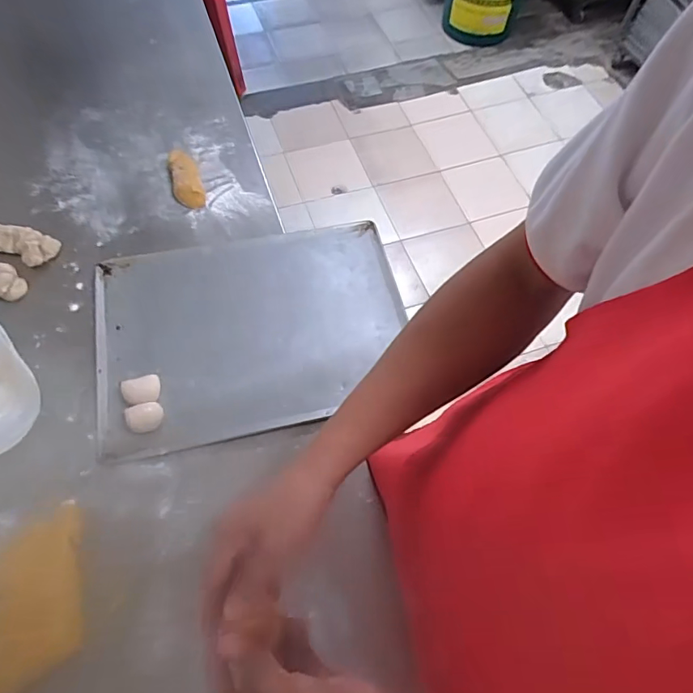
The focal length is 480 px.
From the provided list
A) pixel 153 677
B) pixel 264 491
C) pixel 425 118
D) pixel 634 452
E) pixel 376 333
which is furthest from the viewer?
pixel 425 118

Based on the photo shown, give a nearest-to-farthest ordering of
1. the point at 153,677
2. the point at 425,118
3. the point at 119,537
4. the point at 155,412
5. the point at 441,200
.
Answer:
1. the point at 153,677
2. the point at 119,537
3. the point at 155,412
4. the point at 441,200
5. the point at 425,118

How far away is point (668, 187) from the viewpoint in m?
0.227

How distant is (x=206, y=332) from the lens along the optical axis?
2.398 feet

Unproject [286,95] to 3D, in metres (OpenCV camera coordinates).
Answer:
(-0.296, -1.249, 2.407)

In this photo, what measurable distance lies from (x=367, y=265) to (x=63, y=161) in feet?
1.968

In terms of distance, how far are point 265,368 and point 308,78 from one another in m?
2.296

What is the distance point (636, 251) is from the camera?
0.247m

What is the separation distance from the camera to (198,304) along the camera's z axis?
75.0 cm

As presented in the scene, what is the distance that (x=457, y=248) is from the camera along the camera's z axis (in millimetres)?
1864

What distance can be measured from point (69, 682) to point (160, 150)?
2.686ft

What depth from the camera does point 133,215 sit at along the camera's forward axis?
0.837m

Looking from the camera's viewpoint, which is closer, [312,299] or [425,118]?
[312,299]

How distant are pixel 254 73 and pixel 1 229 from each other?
2.151m

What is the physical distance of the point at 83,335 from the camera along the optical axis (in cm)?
72.0

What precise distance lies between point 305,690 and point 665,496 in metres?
0.292

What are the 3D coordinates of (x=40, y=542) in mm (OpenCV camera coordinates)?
(-365, 234, 579)

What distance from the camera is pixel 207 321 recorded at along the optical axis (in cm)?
73.8

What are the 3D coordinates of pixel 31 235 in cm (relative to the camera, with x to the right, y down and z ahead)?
(-50.1, -17.7, 77.0)

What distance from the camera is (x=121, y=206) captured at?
2.776ft

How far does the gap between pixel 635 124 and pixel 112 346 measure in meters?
0.678

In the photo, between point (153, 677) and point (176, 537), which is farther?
point (176, 537)

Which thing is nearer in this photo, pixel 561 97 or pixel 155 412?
pixel 155 412
